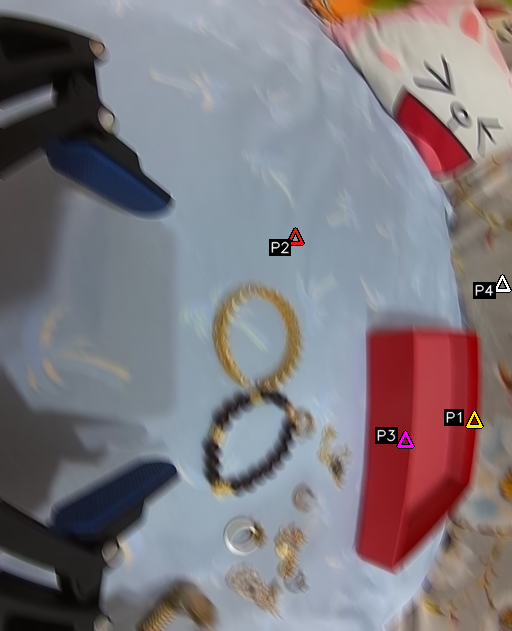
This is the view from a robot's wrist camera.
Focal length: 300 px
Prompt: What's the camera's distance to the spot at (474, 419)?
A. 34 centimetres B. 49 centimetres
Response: A

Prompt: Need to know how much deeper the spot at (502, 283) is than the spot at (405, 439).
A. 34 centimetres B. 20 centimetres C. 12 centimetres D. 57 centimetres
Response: B

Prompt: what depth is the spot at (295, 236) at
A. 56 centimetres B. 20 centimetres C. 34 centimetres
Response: B

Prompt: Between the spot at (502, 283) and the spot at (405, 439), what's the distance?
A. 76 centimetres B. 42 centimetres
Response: B

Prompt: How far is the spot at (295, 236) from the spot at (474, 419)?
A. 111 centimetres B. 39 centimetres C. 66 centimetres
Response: B

